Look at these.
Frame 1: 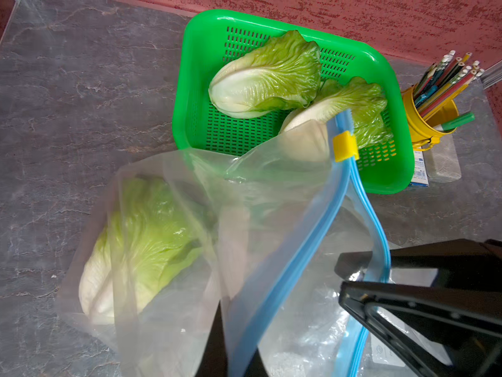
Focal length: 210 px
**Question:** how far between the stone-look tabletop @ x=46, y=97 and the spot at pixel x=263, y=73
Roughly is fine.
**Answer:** 36 cm

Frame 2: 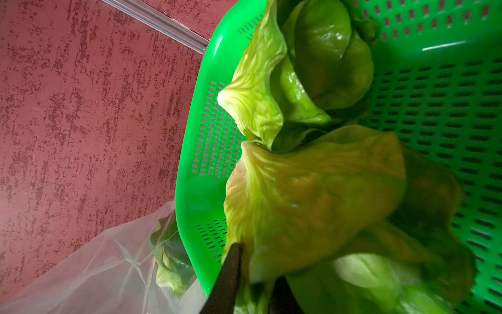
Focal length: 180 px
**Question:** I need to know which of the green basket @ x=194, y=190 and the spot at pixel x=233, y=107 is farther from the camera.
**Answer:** the green basket @ x=194, y=190

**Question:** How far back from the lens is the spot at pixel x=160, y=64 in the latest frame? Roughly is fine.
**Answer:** 53 cm

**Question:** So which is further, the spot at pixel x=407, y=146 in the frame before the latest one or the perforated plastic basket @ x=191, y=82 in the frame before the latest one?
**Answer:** the spot at pixel x=407, y=146 in the frame before the latest one

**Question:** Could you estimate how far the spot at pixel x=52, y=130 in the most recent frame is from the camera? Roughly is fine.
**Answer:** 42 cm

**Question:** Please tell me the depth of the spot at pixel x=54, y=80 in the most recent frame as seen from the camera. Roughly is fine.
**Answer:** 41 cm

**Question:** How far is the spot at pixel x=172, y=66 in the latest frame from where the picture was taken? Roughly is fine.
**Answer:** 55 cm

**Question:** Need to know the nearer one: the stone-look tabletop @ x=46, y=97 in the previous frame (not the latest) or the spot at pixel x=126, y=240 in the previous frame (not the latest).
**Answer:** the spot at pixel x=126, y=240 in the previous frame (not the latest)

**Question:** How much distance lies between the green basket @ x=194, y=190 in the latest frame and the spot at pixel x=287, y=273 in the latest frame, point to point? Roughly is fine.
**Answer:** 22 cm

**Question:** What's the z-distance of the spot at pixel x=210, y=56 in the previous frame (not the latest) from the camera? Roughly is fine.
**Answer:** 37 cm

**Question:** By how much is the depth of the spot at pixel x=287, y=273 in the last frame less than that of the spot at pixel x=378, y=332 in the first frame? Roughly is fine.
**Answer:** 6 cm

